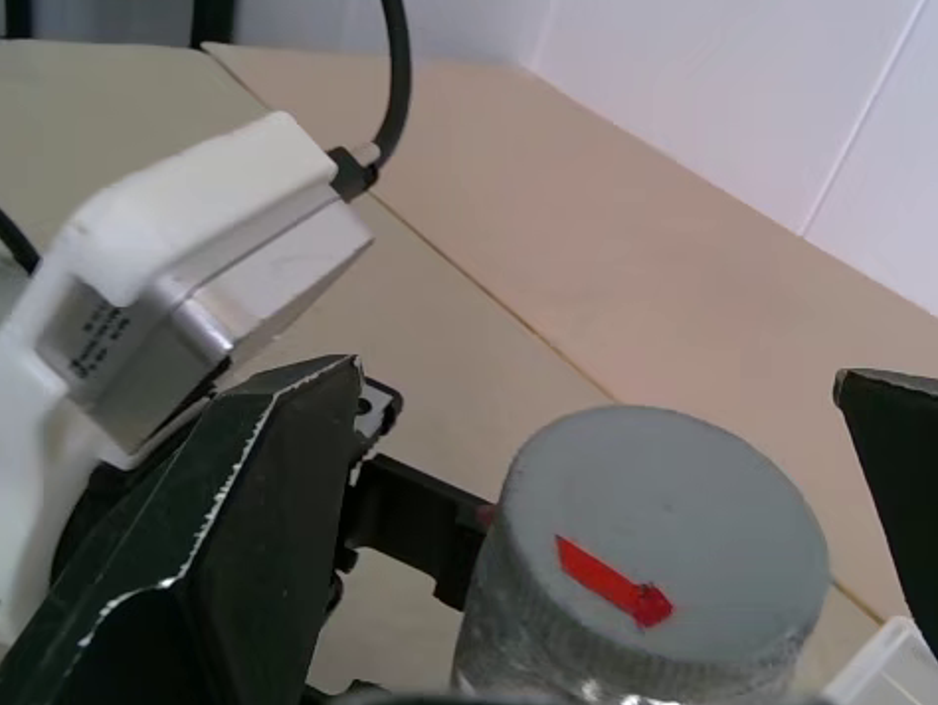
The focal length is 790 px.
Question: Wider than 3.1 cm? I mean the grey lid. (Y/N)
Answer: Y.

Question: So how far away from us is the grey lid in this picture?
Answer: 11.2 cm from the camera.

